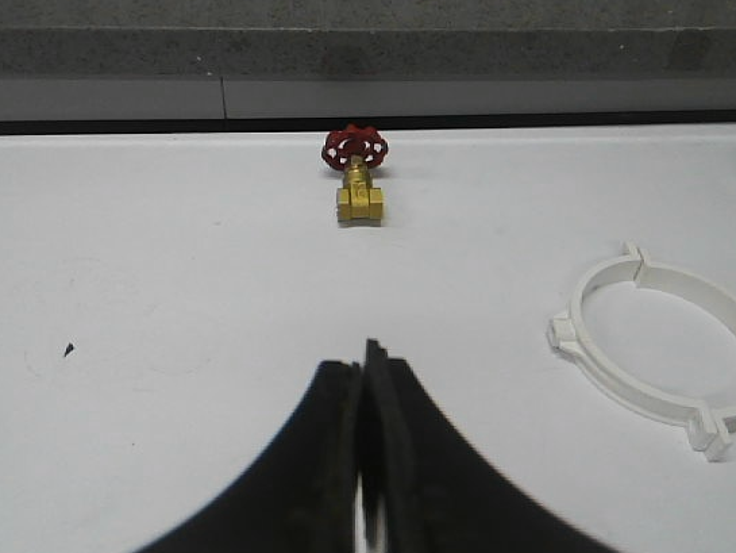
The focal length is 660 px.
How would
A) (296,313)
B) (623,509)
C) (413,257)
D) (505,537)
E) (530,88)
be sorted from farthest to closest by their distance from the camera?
(530,88), (413,257), (296,313), (623,509), (505,537)

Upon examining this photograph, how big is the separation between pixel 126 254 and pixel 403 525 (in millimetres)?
435

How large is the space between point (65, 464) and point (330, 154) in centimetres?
28.8

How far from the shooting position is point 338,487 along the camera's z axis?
0.08m

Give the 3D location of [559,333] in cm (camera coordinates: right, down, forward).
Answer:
(11.9, 3.5, 41.6)

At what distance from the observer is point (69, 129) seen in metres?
0.57

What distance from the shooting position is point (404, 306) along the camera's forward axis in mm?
445

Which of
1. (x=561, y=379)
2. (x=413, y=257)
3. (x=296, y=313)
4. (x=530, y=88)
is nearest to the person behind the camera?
(x=561, y=379)

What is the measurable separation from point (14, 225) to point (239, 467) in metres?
0.27

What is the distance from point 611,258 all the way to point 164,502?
13.25 inches

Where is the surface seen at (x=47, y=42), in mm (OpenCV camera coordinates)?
(-242, -176, 495)

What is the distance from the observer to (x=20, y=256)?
0.46 m

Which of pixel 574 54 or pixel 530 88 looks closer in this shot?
pixel 574 54

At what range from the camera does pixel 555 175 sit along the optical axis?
543 mm

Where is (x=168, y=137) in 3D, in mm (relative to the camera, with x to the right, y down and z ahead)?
(-172, -120, 565)

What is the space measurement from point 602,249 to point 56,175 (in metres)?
0.42

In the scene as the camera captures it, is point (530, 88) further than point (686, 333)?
Yes

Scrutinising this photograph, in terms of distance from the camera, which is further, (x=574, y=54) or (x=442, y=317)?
(x=574, y=54)

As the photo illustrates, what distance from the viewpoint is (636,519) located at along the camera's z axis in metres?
0.35

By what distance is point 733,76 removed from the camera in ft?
1.91

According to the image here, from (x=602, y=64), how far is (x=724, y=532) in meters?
0.36

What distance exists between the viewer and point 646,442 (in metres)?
0.38

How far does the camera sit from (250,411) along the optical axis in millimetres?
384
